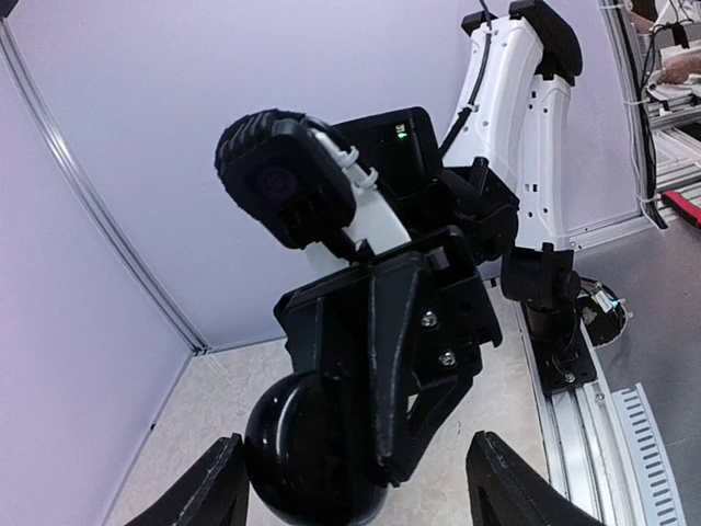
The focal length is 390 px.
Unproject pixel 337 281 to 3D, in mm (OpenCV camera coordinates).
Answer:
(-6, 8, 170)

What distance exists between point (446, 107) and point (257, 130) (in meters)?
0.488

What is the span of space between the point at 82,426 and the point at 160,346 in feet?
0.932

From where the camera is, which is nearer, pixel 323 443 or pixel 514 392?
pixel 323 443

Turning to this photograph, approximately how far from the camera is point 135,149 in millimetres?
645

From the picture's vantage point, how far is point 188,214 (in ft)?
2.325

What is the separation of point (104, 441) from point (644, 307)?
0.942m

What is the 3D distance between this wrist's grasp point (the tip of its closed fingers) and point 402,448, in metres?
0.017

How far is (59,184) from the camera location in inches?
25.52

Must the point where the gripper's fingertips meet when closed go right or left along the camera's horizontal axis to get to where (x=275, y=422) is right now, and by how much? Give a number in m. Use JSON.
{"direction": "left", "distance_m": 0.021}

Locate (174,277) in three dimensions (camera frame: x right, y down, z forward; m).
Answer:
(-0.398, 0.031, 0.809)

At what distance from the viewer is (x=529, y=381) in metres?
0.432

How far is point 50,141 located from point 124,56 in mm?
277

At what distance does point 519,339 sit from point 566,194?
271 mm

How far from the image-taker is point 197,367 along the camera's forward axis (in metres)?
0.794

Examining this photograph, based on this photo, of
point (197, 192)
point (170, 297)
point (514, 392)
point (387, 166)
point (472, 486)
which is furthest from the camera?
point (170, 297)

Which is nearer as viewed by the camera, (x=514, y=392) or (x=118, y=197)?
(x=514, y=392)

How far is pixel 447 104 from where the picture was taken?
53.6 centimetres

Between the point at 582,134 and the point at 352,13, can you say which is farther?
the point at 582,134

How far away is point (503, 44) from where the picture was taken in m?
0.290

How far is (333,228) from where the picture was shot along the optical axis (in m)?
0.151

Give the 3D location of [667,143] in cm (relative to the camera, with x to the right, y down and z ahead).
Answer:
(75.7, -29.0, 68.0)

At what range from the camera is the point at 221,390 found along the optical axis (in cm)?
69.3

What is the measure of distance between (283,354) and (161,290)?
36.0cm

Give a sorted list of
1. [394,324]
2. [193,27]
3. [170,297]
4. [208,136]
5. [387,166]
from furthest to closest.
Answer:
[170,297], [208,136], [193,27], [387,166], [394,324]

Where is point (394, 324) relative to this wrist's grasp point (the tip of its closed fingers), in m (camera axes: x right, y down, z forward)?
(0.013, -0.030, 0.037)

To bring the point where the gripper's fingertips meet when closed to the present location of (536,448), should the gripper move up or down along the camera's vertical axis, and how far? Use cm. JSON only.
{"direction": "down", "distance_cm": 15.1}
